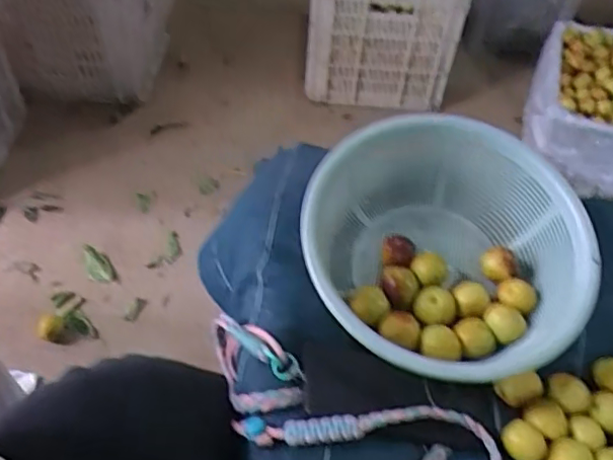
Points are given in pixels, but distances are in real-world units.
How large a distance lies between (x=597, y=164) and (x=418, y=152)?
2.308 ft

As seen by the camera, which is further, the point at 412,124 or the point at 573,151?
the point at 573,151

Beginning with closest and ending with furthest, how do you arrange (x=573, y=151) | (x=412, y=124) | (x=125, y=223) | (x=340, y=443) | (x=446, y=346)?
(x=340, y=443) < (x=446, y=346) < (x=412, y=124) < (x=573, y=151) < (x=125, y=223)

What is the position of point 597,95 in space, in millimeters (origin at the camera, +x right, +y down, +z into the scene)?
(553, -255, 1070)

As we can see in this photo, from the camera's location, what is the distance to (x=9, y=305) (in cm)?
103.0

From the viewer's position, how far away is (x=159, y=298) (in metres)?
1.050

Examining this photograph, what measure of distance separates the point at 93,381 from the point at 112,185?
0.958m

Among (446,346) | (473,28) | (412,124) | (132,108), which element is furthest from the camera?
(132,108)

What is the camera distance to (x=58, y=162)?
1.409m

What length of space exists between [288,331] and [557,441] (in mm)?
231

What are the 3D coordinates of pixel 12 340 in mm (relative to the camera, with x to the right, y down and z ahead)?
(-494, 187, 983)

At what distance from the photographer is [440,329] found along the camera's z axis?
1.626ft

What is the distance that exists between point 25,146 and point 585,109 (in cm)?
126.5

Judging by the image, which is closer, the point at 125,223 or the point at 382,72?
the point at 125,223

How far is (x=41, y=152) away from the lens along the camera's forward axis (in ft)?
4.678

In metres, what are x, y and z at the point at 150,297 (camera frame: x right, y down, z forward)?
(-0.284, 0.123, 1.054)

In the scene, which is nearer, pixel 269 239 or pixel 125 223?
pixel 269 239

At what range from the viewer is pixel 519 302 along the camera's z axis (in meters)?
0.515

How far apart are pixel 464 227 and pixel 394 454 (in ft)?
0.864

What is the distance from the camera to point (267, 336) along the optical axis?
46.8cm

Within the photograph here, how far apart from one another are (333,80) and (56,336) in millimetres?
897

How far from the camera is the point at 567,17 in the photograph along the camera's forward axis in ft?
4.862

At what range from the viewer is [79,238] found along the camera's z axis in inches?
46.32
